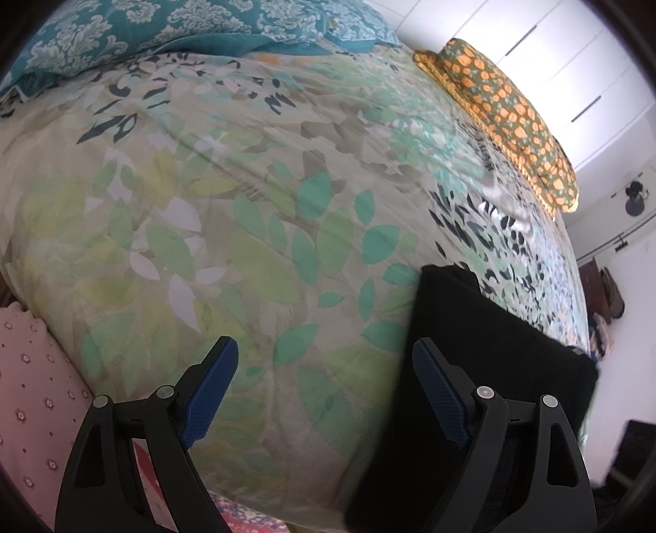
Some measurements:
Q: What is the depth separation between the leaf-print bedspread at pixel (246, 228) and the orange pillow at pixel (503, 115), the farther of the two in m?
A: Roughly 0.486 m farther from the camera.
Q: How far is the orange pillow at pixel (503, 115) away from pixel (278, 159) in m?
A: Just about 1.011 m.
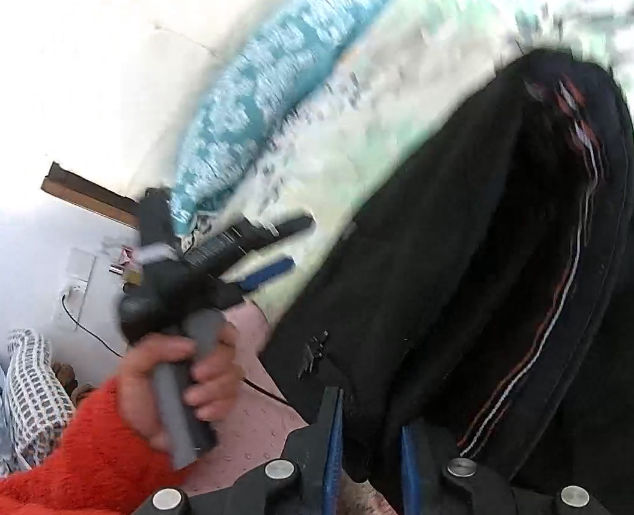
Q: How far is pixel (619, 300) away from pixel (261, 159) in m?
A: Just about 0.721 m.
